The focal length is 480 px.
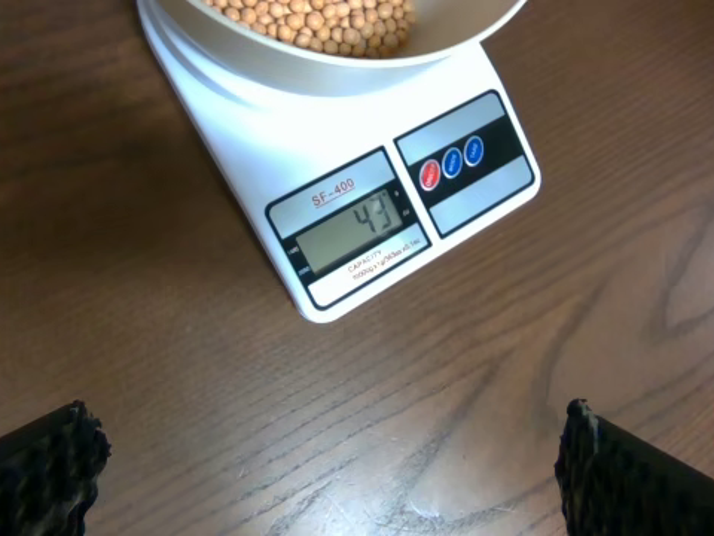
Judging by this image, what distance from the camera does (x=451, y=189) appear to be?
248 millimetres

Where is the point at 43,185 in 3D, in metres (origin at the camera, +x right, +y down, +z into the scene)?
(-0.140, -0.037, 0.208)

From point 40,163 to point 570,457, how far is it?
9.11 inches

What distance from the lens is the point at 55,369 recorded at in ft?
0.660

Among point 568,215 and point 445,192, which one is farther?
point 568,215

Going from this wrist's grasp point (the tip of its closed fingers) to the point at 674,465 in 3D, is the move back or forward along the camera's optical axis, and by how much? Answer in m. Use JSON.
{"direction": "back", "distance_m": 0.022}

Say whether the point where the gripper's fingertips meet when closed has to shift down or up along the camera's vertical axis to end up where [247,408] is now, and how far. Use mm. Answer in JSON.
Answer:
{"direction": "down", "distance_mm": 32}

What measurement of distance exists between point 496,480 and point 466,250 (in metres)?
0.121

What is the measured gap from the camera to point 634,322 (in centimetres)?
29.1

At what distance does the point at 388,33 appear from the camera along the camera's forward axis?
216mm

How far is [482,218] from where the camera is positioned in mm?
254

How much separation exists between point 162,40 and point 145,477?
191mm

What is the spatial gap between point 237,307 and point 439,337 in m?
0.105

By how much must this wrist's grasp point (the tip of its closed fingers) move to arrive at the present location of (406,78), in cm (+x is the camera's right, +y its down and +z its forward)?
(2.3, -10.3, 8.2)

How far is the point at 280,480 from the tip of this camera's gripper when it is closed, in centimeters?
14.7

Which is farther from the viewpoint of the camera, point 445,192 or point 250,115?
point 445,192

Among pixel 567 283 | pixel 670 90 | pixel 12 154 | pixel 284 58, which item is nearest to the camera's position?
pixel 284 58

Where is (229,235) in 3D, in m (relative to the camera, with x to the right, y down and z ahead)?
(-0.061, -0.015, 0.229)

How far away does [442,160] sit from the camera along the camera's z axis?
24.6 cm

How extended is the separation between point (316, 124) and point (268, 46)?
0.277 ft

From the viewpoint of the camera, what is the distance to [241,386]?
0.223 m

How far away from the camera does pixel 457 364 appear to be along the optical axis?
0.256 meters

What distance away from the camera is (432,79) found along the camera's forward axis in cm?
24.5

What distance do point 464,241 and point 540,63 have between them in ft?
0.407

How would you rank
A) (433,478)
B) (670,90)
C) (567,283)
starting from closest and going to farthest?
(433,478) < (567,283) < (670,90)

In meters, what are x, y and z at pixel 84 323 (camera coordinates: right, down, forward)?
(-0.120, 0.025, 0.207)

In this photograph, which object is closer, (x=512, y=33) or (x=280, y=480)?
(x=280, y=480)
